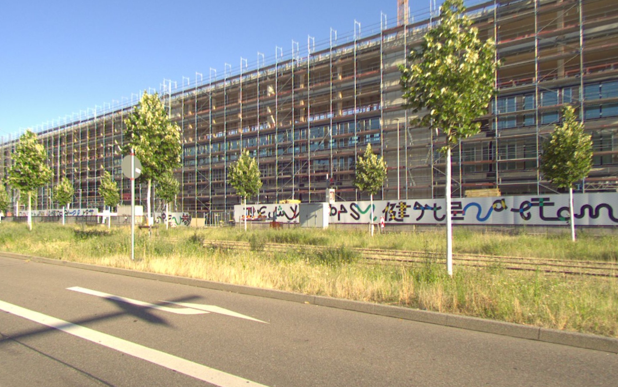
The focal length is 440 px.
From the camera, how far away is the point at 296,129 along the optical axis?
55.5 metres

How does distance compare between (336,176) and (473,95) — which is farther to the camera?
(336,176)

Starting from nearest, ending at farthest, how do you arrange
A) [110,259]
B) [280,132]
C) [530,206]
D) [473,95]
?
[473,95] → [110,259] → [530,206] → [280,132]

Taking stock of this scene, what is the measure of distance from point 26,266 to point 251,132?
4909cm

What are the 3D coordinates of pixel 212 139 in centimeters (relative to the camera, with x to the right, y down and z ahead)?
(-1429, -785, 6429)

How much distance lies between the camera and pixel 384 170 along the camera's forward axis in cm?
2598

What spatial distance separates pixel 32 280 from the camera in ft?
29.7

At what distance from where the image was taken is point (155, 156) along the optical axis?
14448mm

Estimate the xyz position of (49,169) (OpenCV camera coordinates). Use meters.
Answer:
(-12.81, -1.14, 20.60)

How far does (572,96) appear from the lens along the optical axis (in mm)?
39080

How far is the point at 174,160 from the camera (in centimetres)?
1493

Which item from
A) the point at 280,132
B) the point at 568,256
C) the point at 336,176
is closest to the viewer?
the point at 568,256

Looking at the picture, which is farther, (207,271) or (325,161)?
(325,161)

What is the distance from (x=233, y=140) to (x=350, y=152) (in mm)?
18915

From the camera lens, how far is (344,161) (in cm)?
5113

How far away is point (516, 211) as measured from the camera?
33.5m

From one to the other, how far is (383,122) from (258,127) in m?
23.2

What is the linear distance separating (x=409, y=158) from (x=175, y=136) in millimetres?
35621

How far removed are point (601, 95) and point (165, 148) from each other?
3663cm

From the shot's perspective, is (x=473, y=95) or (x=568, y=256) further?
(x=568, y=256)

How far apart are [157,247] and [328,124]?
136 ft

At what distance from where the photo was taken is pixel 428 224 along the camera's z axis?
3809 cm

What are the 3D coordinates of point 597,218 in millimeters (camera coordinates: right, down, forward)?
(18322, 1585, 30169)
